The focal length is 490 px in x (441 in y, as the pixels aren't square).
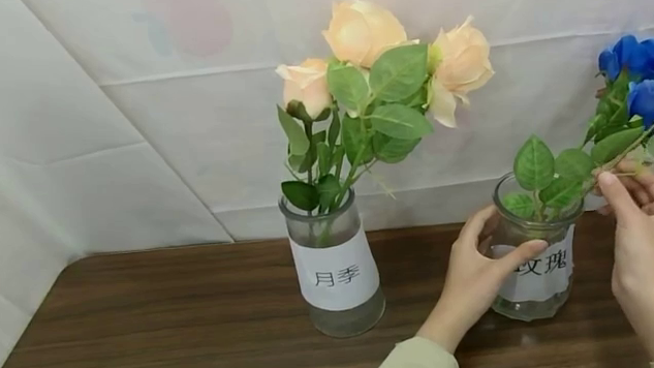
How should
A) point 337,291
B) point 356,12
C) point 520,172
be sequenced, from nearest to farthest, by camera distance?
point 356,12 < point 520,172 < point 337,291

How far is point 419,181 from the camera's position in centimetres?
63.0

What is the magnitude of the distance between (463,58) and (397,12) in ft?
0.372

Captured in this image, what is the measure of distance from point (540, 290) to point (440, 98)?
0.251 meters

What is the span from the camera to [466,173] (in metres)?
0.623

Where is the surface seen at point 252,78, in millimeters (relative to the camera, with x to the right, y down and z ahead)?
(-72, -119, 541)

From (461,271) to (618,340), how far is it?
0.712 feet

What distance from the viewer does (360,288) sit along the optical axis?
508mm

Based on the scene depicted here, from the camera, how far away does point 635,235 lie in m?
0.337

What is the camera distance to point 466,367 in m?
0.502

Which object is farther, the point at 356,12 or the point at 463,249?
the point at 463,249

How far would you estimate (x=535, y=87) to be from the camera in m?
0.510

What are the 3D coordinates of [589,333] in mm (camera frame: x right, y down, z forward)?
(290, 187, 489)

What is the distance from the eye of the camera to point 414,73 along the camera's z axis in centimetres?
39.2

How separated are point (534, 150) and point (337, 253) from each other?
0.727 feet

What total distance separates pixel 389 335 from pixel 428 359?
0.582 feet

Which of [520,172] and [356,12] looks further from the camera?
[520,172]

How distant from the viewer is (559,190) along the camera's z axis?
44.4 centimetres

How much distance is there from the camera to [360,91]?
16.34 inches

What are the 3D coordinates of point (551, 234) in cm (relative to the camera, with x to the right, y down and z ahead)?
(21.1, 5.3, 42.9)

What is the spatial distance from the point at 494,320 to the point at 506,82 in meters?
0.304

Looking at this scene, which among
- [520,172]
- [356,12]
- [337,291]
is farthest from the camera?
[337,291]
